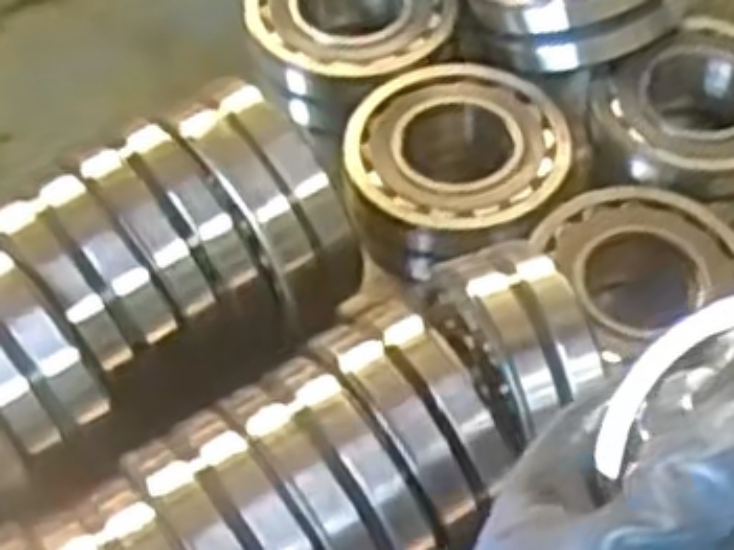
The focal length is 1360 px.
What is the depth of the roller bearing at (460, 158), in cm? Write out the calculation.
Opposite edges: (351, 214), (570, 122)
True size: about 12.6 cm
Size in pixels = sqrt((570 - 351)^2 + (214 - 122)^2) = 238 px
Distance = focal length * true size / size in pixels = 1360 * 12.6 / 238 = 72.0 cm
